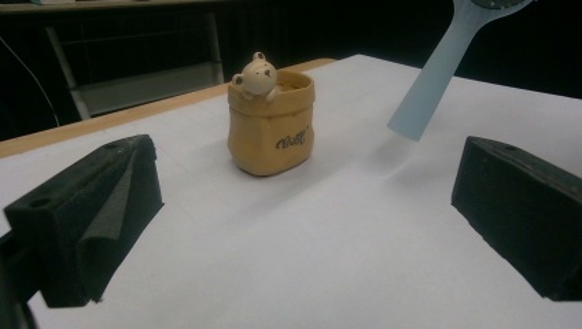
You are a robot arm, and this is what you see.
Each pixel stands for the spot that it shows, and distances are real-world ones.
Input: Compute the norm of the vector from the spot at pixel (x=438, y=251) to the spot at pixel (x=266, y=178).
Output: That's roughly 150 mm.
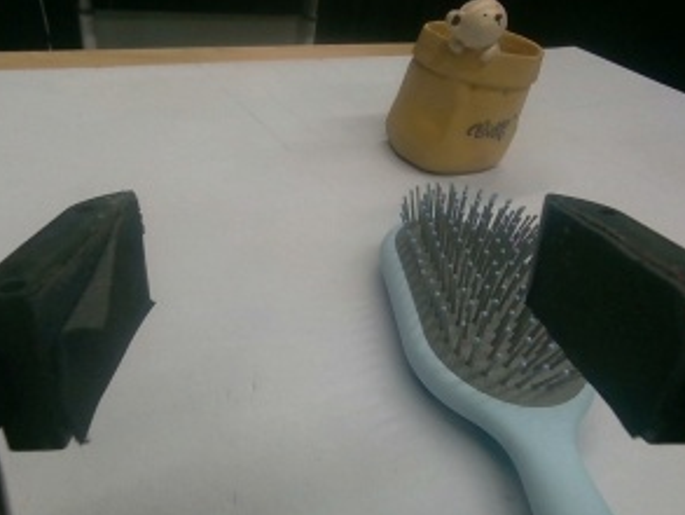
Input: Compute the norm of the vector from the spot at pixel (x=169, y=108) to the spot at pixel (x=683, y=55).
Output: That's roughly 765 mm.
